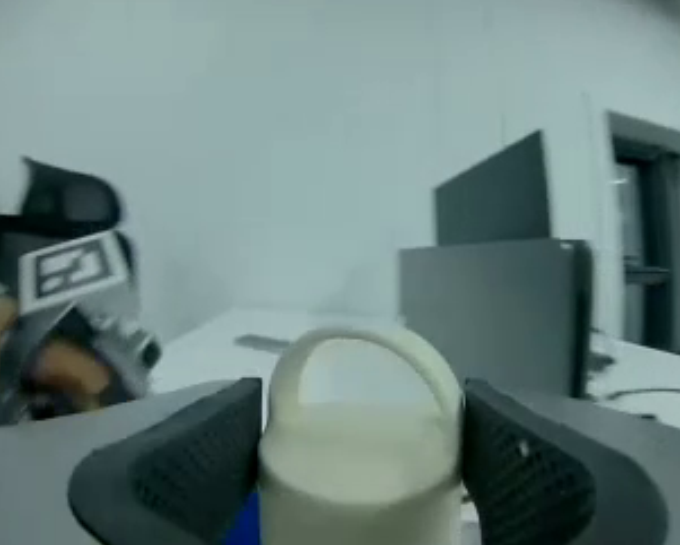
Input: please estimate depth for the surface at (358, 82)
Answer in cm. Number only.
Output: 125
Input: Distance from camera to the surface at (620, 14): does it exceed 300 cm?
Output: no
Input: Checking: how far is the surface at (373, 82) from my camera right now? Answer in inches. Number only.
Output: 49
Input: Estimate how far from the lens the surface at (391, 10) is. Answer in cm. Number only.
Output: 121
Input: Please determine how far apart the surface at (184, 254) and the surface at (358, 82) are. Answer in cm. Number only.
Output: 99
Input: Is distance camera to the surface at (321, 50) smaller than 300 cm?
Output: yes
